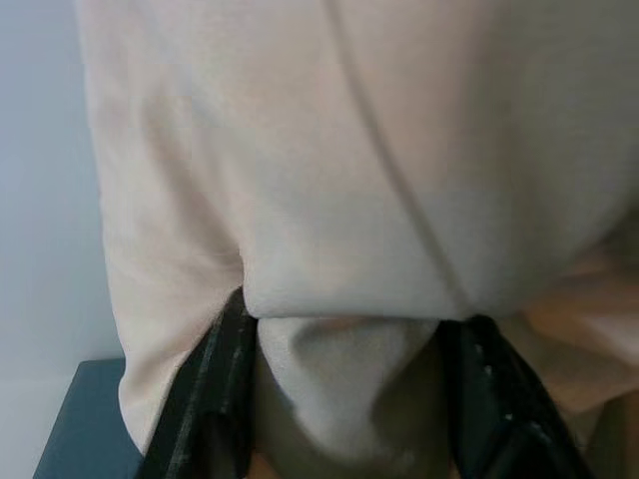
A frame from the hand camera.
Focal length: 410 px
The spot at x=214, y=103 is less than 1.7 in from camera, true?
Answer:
No
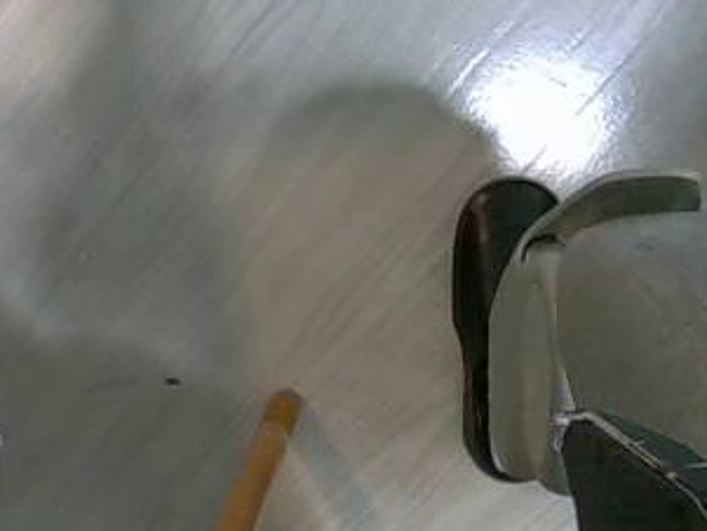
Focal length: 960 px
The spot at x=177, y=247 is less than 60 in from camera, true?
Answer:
Yes
